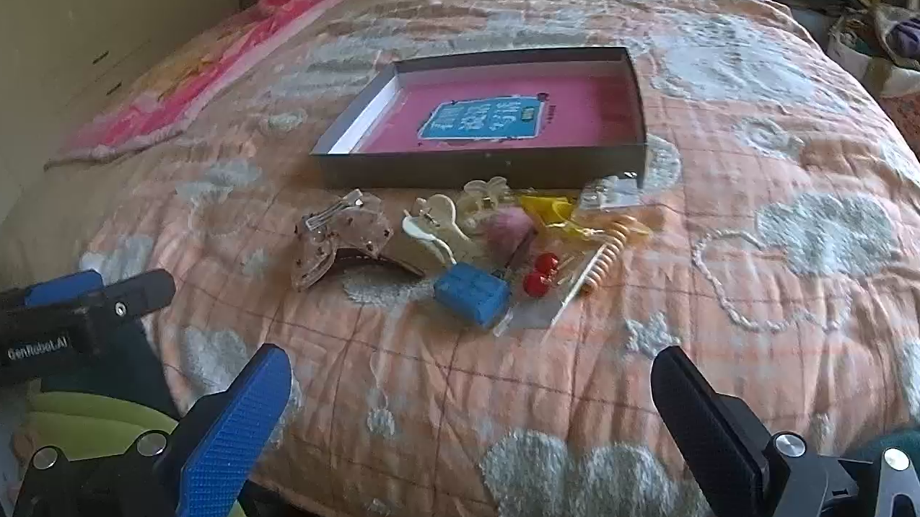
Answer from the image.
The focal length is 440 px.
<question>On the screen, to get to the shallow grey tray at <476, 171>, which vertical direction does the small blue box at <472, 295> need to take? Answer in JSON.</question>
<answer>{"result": "up"}</answer>
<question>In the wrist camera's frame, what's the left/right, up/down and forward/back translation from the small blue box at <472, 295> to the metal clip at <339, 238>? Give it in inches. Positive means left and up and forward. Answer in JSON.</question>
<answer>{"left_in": 3.7, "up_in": 1.4, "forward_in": 1.1}</answer>
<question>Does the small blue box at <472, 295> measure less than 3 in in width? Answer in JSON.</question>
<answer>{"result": true}</answer>
